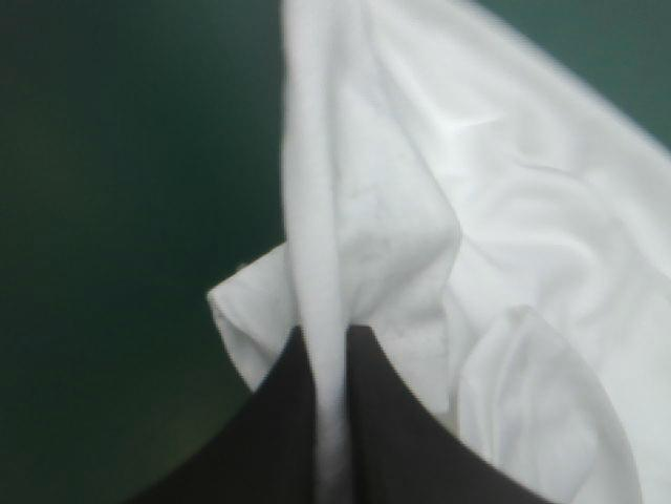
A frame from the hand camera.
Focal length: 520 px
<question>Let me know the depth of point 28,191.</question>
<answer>27.7 centimetres</answer>
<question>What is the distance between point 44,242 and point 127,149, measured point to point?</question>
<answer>6.6 centimetres</answer>
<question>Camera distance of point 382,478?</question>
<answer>6.4 centimetres</answer>
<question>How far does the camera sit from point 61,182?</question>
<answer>27.5 centimetres</answer>
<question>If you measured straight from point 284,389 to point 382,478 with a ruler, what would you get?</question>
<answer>2.8 centimetres</answer>
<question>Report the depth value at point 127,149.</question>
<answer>27.1 centimetres</answer>
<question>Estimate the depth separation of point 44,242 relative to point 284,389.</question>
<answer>18.8 centimetres</answer>
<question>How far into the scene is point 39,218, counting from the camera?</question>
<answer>27.6 centimetres</answer>
